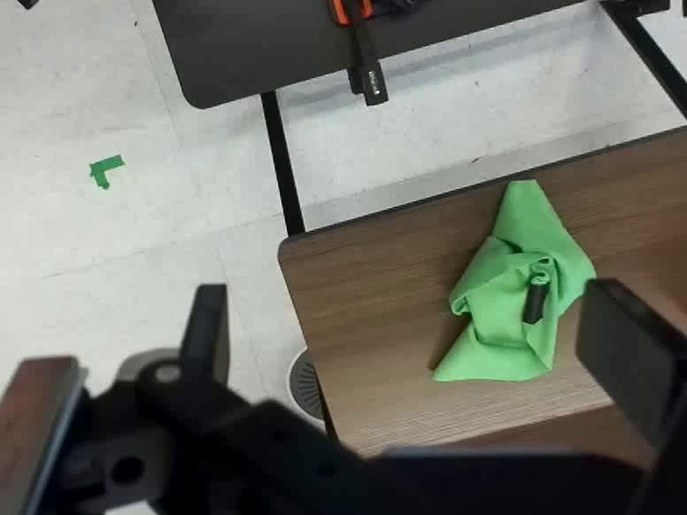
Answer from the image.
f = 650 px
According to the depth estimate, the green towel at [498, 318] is 2 ft from the camera.
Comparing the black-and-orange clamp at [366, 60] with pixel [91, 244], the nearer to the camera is the black-and-orange clamp at [366, 60].
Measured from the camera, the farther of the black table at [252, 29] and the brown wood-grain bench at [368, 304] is the brown wood-grain bench.
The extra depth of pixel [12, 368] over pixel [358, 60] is 3 ft.
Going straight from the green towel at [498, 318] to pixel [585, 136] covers 3 ft.
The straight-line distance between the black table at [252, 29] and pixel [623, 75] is 3 ft.
